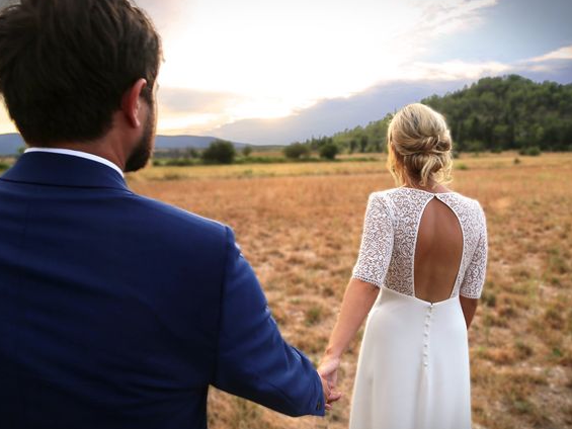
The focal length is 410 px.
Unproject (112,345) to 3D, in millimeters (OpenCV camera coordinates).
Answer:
(-366, 277, 853)

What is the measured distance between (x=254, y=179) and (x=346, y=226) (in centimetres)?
1982

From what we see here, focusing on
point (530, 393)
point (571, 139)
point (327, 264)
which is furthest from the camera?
point (571, 139)

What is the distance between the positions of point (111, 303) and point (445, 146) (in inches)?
74.2

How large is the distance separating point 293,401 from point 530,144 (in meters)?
79.1

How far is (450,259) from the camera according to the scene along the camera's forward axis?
87.8 inches

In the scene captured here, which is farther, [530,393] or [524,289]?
[524,289]

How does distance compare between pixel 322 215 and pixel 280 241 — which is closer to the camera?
pixel 280 241

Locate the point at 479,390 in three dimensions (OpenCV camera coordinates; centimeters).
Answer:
(197, 179, 411)

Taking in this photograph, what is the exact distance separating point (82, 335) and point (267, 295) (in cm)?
625

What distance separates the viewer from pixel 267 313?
1026 mm

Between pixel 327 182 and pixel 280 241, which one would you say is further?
pixel 327 182

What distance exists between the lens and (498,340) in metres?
5.19

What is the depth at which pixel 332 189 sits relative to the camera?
2341cm

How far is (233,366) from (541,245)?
11292 millimetres

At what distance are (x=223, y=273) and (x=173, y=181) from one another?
3395 cm

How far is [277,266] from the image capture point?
29.0 feet

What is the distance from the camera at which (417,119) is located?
7.05 ft

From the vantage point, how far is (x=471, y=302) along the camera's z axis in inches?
97.2

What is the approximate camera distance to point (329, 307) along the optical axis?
6370mm

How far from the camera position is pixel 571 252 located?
949 cm

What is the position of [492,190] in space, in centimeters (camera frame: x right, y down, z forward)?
(1078, -124, 2122)

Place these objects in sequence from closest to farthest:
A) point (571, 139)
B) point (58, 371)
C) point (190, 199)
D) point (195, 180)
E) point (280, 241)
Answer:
point (58, 371) → point (280, 241) → point (190, 199) → point (195, 180) → point (571, 139)
